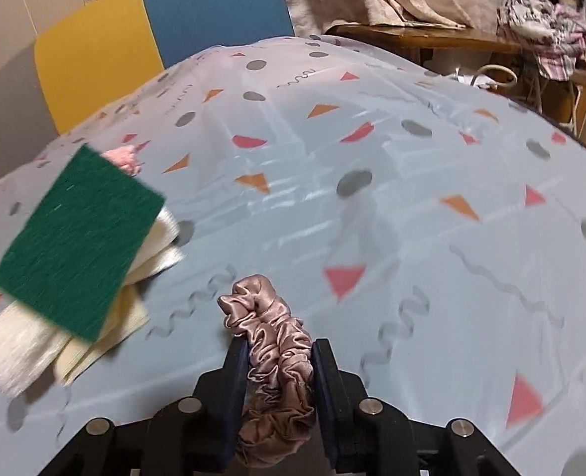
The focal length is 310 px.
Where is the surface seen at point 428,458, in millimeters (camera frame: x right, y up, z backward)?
(36, -56, -58)

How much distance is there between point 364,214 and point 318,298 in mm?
67

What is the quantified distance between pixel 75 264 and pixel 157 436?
112 millimetres

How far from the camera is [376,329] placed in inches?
5.61

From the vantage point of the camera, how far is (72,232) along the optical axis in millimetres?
132

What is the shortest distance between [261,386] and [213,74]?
44.7 cm

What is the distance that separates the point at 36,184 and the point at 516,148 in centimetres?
70.7

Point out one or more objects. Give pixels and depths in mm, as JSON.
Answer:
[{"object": "patterned blue table", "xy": [430, 218], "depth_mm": 185}, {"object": "dusty-pink satin scrunchie", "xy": [276, 367], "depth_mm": 103}]

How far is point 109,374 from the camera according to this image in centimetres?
14.7

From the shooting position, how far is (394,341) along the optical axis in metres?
0.136

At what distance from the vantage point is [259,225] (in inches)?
8.33

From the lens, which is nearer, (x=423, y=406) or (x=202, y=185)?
(x=423, y=406)

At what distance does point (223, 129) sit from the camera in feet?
1.013

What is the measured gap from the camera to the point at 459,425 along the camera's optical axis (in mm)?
63

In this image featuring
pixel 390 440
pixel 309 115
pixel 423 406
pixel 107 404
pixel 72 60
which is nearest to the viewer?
pixel 390 440

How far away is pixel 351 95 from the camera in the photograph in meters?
0.325

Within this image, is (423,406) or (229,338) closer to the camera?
(423,406)

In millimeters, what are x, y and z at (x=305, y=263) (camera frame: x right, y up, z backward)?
(8, -15, -182)
